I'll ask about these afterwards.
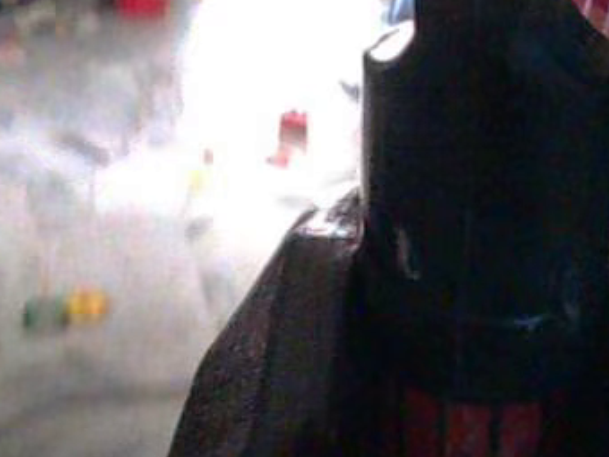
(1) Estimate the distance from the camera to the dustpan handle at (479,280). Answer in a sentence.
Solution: Relative to the camera, the dustpan handle at (479,280) sits at a depth of 6.2 centimetres.
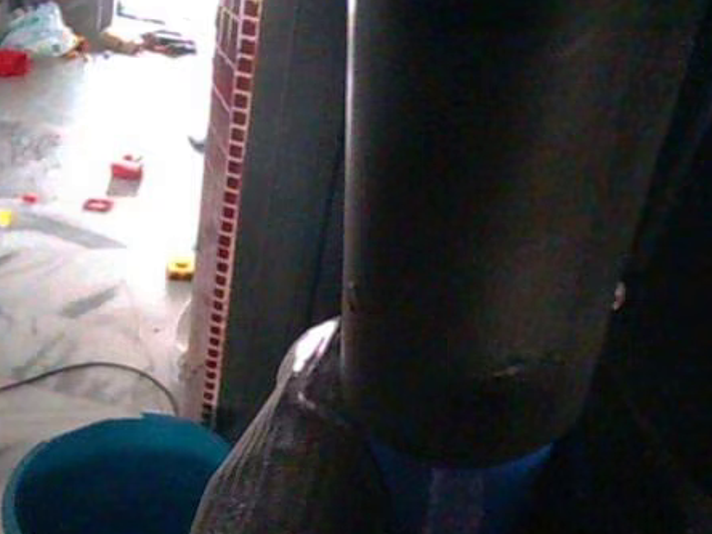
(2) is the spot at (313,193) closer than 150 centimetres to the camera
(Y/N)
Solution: Y
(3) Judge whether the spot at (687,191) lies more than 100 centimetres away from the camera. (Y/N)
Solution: N
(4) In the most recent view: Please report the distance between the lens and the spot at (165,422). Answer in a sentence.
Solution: The spot at (165,422) is at a depth of 90.0 centimetres.
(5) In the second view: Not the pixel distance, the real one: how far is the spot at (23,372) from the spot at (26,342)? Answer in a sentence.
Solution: The real-world distance between the spot at (23,372) and the spot at (26,342) is approximately 10.3 centimetres.
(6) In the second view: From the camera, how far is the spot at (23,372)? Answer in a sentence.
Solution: As far as I can tell, the spot at (23,372) is 128.6 centimetres from the camera.
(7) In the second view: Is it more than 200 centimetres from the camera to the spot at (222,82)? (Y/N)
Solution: N
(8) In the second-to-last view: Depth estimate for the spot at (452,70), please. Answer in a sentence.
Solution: The spot at (452,70) lies at roughly 5.8 centimetres from the camera.
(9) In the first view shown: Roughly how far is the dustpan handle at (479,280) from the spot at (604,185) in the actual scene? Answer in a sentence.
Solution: Between the dustpan handle at (479,280) and the spot at (604,185), the distance is 1.4 centimetres.
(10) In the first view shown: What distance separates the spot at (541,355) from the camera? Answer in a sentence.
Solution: The spot at (541,355) has a depth from the camera of 6.5 centimetres.
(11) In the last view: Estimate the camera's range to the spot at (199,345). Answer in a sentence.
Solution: The depth of the spot at (199,345) is 98.2 centimetres.
